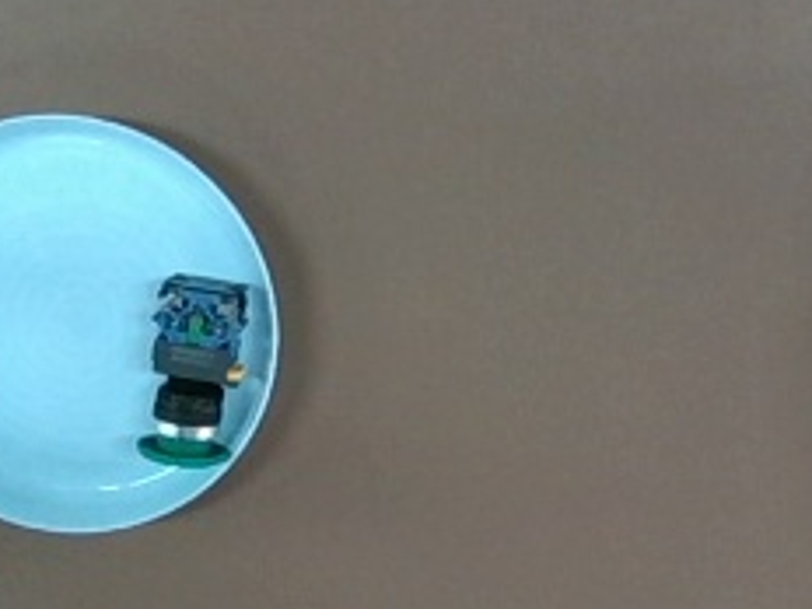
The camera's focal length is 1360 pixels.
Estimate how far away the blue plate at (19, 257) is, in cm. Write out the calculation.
Physical size ~ 18.2 cm
Edges: (64, 117), (64, 530)
Size in the image = 530 - 117 = 413 px
Depth = focal length * physical size / size in the image = 1360 * 18.2 / 413 = 59.9 cm
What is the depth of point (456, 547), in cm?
61.2
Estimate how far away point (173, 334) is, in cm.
57.1
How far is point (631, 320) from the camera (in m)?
0.591
